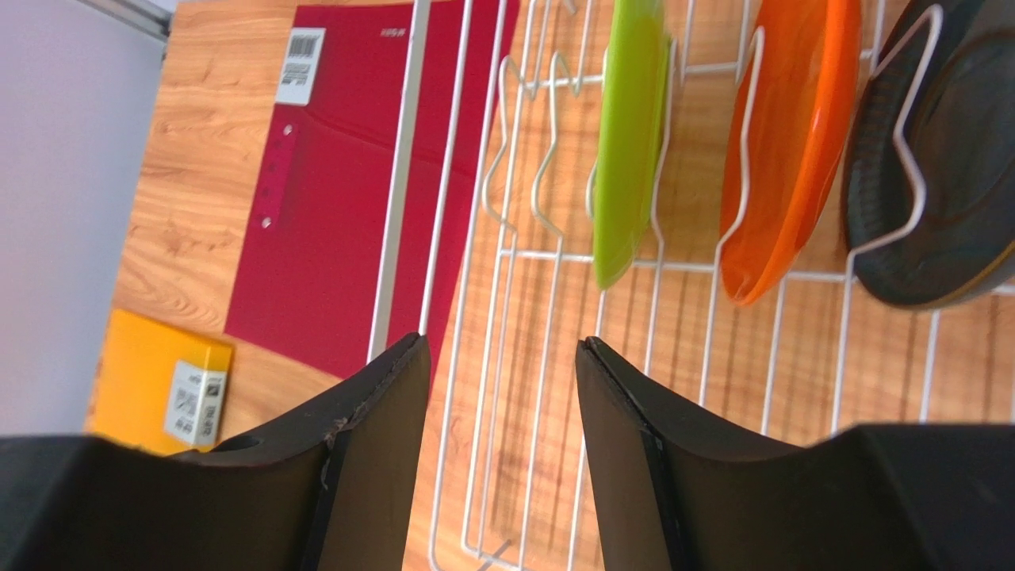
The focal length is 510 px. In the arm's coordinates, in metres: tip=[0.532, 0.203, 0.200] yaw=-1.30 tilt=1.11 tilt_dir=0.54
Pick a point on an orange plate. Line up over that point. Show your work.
Orange plate: pixel (780, 124)
Where the gripper would land: (642, 354)
Error right in the picture ≈ 0.080 m
Error up in the picture ≈ 0.083 m
Picture right, in the arm's axes = (cos(yaw), sin(yaw)) = (cos(-1.30), sin(-1.30)) = (0.267, -0.964)
Picture up, in the arm's axes = (-sin(yaw), cos(yaw)) = (0.964, 0.267)
Move = error right × picture right + error up × picture up = 0.080 × (0.267, -0.964) + 0.083 × (0.964, 0.267) = (0.101, -0.055) m
Target = tip + move = (0.532, 0.203) + (0.101, -0.055) = (0.633, 0.148) m
Distance to move = √(0.101² + (-0.055)²) = 0.115 m
Lined up to begin with (within 0.02 m)? 0.115 ≥ 0.02, so no
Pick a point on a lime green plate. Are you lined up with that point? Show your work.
Lime green plate: pixel (639, 42)
Where the gripper would land: (642, 354)
Error right in the picture ≈ 0.038 m
Error up in the picture ≈ 0.106 m
Picture right, in the arm's axes = (cos(yaw), sin(yaw)) = (cos(-1.30), sin(-1.30)) = (0.267, -0.964)
Picture up, in the arm's axes = (-sin(yaw), cos(yaw)) = (0.964, 0.267)
Move = error right × picture right + error up × picture up = 0.038 × (0.267, -0.964) + 0.106 × (0.964, 0.267) = (0.112, -0.008) m
Target = tip + move = (0.532, 0.203) + (0.112, -0.008) = (0.644, 0.195) m
Distance to move = √(0.112² + (-0.008)²) = 0.112 m
Lined up (within 0.02 m)? 0.112 ≥ 0.02, so no
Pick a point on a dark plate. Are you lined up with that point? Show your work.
Dark plate: pixel (946, 264)
Where the gripper would land: (642, 354)
Error right in the picture ≈ 0.124 m
Error up in the picture ≈ 0.026 m
Picture right, in the arm's axes = (cos(yaw), sin(yaw)) = (cos(-1.30), sin(-1.30)) = (0.267, -0.964)
Picture up, in the arm's axes = (-sin(yaw), cos(yaw)) = (0.964, 0.267)
Move = error right × picture right + error up × picture up = 0.124 × (0.267, -0.964) + 0.026 × (0.964, 0.267) = (0.058, -0.113) m
Target = tip + move = (0.532, 0.203) + (0.058, -0.113) = (0.590, 0.090) m
Distance to move = √(0.058² + (-0.113)²) = 0.127 m
Lined up (within 0.02 m)? 0.127 ≥ 0.02, so no
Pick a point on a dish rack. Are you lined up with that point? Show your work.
Dish rack: pixel (815, 362)
Where the gripper would land: (642, 354)
Error right in the picture ≈ 0.089 m
Error up in the picture ≈ -0.006 m
Picture right, in the arm's axes = (cos(yaw), sin(yaw)) = (cos(-1.30), sin(-1.30)) = (0.267, -0.964)
Picture up, in the arm's axes = (-sin(yaw), cos(yaw)) = (0.964, 0.267)
Move = error right × picture right + error up × picture up = 0.089 × (0.267, -0.964) + (-0.006) × (0.964, 0.267) = (0.018, -0.087) m
Target = tip + move = (0.532, 0.203) + (0.018, -0.087) = (0.550, 0.116) m
Distance to move = √(0.018² + (-0.087)²) = 0.089 m
Lined up (within 0.02 m)? 0.089 ≥ 0.02, so no
